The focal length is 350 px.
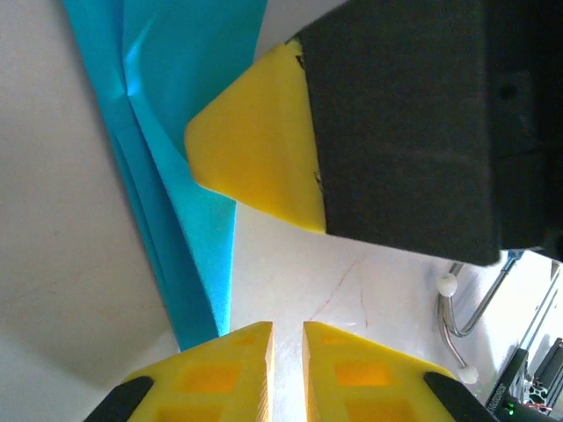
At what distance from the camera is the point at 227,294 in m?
0.109

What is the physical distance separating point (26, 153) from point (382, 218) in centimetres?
7.4

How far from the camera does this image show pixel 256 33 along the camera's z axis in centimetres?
10.8

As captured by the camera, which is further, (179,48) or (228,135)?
(179,48)

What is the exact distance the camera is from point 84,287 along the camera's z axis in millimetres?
83

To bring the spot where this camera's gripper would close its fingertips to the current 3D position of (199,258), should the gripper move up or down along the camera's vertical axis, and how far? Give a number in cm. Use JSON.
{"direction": "up", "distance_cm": 2.1}

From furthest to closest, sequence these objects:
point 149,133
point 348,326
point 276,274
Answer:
point 348,326 → point 276,274 → point 149,133

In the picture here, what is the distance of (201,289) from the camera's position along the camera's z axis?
0.103 metres

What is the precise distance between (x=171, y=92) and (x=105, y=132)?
0.020 m

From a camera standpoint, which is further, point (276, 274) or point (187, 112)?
point (276, 274)

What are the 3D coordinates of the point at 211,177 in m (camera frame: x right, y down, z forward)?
(-0.016, -0.008, 0.079)

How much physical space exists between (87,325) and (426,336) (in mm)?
205

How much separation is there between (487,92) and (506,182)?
0.016 meters

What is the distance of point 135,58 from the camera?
8.4cm

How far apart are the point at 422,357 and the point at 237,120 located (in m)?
0.217

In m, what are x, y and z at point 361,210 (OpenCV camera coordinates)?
(0.014, 0.000, 0.061)

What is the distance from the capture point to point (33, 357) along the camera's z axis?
0.255ft

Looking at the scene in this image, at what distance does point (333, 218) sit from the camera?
6.2 centimetres

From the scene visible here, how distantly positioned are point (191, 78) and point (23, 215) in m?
0.053

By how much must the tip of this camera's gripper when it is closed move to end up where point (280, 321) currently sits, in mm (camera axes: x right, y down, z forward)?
(-2, 7, 37)

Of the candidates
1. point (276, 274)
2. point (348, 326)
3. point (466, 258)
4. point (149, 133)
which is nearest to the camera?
point (466, 258)

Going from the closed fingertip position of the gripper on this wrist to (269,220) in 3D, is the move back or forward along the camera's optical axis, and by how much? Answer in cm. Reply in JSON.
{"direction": "forward", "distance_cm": 2.8}

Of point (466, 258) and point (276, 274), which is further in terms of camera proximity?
point (276, 274)

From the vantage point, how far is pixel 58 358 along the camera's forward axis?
0.266 feet

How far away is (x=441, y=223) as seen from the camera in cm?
5.9

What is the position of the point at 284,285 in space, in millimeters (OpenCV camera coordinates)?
(1, 28, 130)

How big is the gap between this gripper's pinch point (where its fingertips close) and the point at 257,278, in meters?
0.031
